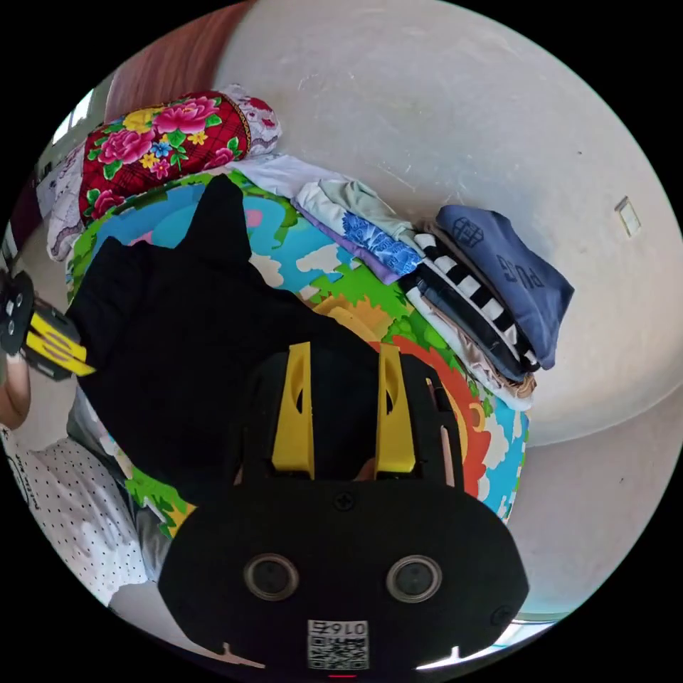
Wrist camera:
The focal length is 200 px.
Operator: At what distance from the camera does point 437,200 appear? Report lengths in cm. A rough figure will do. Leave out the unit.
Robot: 66
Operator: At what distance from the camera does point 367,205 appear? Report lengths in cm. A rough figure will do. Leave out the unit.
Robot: 54
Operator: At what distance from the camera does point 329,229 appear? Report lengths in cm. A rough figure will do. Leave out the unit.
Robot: 57
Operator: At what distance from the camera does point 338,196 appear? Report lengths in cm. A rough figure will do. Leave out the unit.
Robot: 52
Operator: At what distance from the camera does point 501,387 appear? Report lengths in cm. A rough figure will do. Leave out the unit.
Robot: 51
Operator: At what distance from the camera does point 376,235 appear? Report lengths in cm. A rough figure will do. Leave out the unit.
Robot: 49
